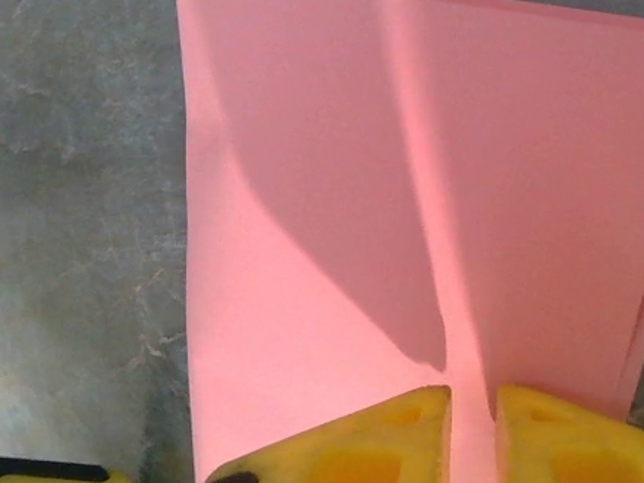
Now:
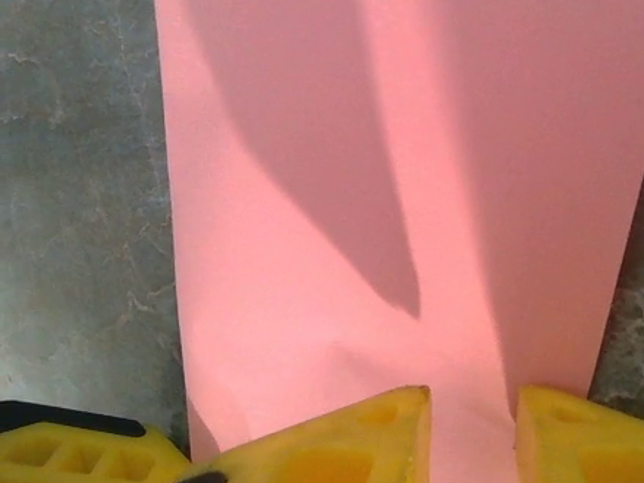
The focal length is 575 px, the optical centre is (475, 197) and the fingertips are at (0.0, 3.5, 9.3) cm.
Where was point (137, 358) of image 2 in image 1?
[149, 403]
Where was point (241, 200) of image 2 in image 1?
[261, 237]
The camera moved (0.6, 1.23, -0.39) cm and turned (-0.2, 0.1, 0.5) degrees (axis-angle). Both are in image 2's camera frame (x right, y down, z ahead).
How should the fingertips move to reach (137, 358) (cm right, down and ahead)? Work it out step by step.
Match in image 1: (149, 403)
Lens distortion: small
With the camera's turn undone = (149, 403) rotated by (0.2, -0.1, -0.5) degrees = (150, 404)
Parallax in y = 404 − 358 = 46 px
Pixels from centre = 404 − 197 = 207 px
Depth = (focal length × move down − pixels from centre × move ahead) / parallax = (575 × 1.23 − 207 × (-0.39)) / 46 = (707.25 − (-80.73)) / 46 = 787.98 / 46 = 17.1 cm
Right of the camera = (x − centre x) × depth / focal length = (137 − 475) × 17.1 / 575 = -10.1 cm
Down from the camera = (y − centre y) × depth / focal length = (358 − 197) × 17.1 / 575 = 4.8 cm
From the fingertips = (right, down, depth) − fingertips = (-10.1, 4.8, 17.1) − (0.0, 3.5, 9.3) = (-10.1, 1.3, 7.8) cm
Between the fingers? no
